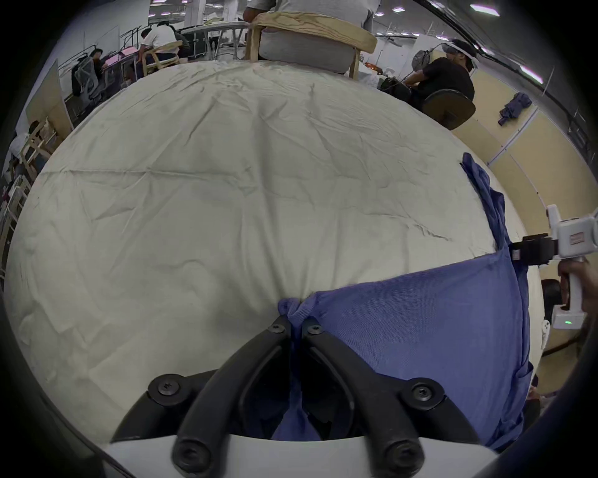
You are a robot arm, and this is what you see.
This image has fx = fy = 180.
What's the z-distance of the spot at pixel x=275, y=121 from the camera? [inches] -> 7.2 in.
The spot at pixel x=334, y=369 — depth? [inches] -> 2.4 in.
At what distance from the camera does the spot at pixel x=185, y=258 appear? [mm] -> 96 mm.
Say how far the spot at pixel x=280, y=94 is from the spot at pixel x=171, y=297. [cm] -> 32.2 cm.
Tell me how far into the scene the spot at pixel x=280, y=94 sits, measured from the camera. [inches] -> 9.2 in.
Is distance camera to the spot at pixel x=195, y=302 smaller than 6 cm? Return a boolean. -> False
